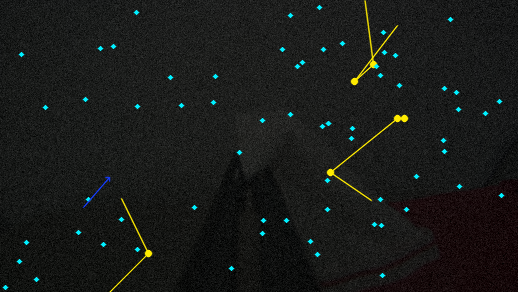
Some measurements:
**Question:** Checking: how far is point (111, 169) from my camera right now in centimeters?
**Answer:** 55.0 cm.

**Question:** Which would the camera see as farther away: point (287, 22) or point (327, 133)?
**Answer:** Point (327, 133).

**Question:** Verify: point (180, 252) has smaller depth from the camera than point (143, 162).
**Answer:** Yep.

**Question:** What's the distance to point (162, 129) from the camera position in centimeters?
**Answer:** 52.7 cm.

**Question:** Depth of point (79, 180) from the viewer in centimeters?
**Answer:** 54.9 cm.

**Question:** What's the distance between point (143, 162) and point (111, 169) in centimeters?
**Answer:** 9.3 cm.

